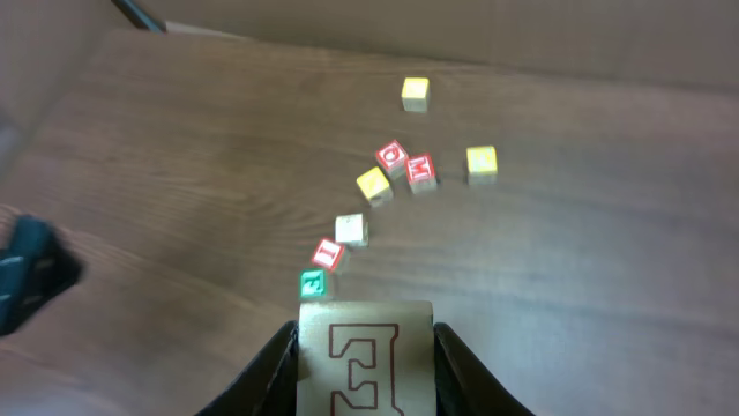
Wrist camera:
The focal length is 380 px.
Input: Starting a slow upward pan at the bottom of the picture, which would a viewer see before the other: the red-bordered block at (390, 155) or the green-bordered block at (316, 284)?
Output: the green-bordered block
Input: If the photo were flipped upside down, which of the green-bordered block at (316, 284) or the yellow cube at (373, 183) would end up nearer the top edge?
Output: the green-bordered block
